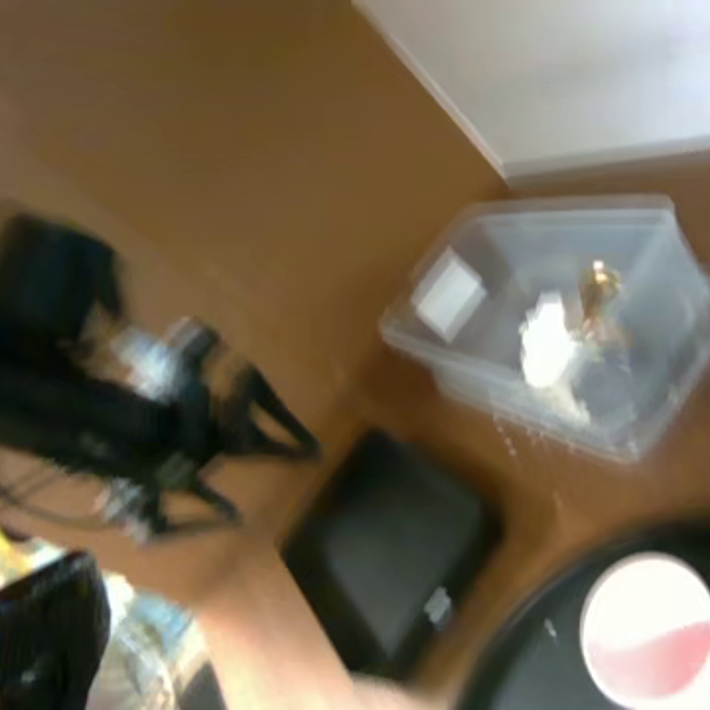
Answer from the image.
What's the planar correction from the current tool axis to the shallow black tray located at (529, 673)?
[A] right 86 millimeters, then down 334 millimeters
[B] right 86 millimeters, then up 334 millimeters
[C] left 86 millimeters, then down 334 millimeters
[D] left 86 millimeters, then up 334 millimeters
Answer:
[A]
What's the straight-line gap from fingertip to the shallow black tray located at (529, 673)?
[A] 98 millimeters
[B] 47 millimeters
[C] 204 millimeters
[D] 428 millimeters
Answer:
[D]
